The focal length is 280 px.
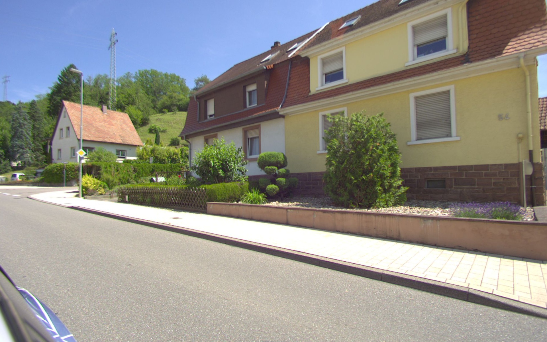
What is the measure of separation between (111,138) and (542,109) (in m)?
44.1

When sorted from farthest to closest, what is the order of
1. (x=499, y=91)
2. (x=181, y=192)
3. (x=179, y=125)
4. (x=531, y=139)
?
(x=179, y=125) → (x=181, y=192) → (x=499, y=91) → (x=531, y=139)

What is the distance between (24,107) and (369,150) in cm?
6869

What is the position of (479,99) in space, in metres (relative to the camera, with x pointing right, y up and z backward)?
(6.15, 1.99, -8.31)

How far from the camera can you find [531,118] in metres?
7.47

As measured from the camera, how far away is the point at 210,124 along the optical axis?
1654cm

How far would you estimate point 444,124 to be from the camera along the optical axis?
9046 millimetres

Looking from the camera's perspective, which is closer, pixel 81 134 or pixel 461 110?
pixel 461 110

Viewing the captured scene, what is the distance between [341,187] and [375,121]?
240 centimetres

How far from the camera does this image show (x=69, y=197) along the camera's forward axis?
1913 cm

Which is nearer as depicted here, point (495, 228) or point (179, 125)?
point (495, 228)

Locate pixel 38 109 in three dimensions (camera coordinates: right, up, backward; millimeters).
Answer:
(-46213, 11882, -56878)

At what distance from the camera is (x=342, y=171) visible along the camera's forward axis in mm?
8248

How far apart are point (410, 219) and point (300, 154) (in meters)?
7.31

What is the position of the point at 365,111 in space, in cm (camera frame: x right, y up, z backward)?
(294, 172, -867)

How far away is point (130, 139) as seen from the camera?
141 feet

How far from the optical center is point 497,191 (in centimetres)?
795

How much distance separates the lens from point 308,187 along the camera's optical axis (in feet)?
40.1

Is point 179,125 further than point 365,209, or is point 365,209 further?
point 179,125

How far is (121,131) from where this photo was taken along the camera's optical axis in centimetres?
4256

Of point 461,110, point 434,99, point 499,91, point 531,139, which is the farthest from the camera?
point 434,99

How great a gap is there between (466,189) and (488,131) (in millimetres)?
1704

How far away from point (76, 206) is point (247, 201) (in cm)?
942
